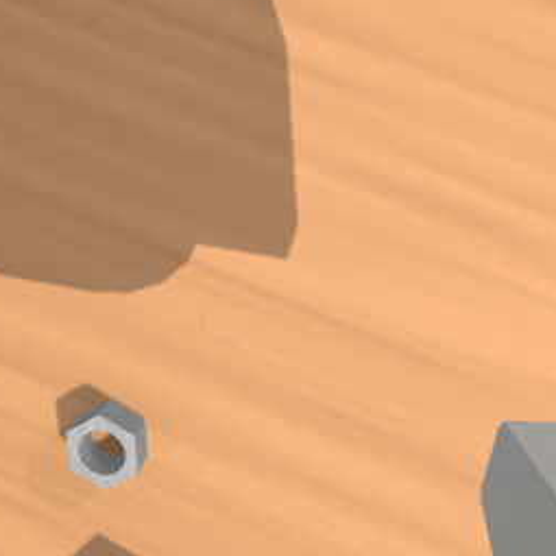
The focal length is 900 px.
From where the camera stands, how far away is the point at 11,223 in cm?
15.9

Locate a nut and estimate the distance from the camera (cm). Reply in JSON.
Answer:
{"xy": [101, 461], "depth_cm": 16.8}

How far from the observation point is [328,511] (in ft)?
0.55

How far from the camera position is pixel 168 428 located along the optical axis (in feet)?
0.55

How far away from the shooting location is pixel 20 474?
17.5 cm

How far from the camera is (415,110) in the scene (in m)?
0.14

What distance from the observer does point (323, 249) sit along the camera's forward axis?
0.15m

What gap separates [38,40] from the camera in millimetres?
147

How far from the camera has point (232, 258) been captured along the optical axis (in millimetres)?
155
